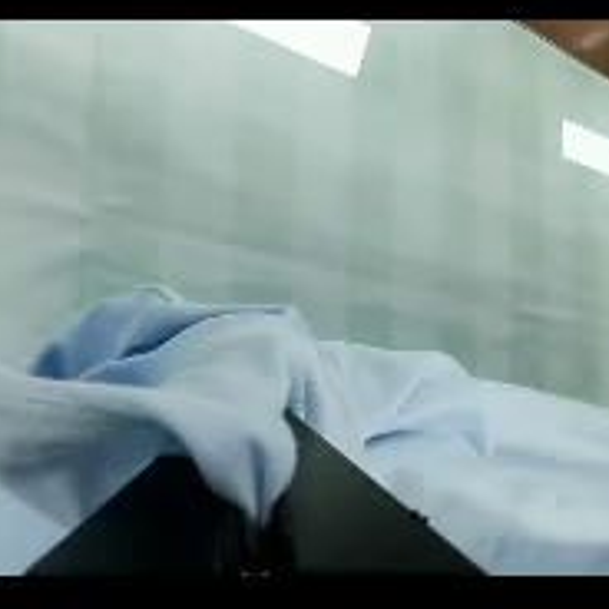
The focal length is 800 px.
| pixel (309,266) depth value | 40.2 cm. |
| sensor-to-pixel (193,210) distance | 35.8 cm. |
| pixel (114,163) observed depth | 33.3 cm. |
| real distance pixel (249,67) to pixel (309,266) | 10.2 cm. |
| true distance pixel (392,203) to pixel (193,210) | 13.6 cm. |
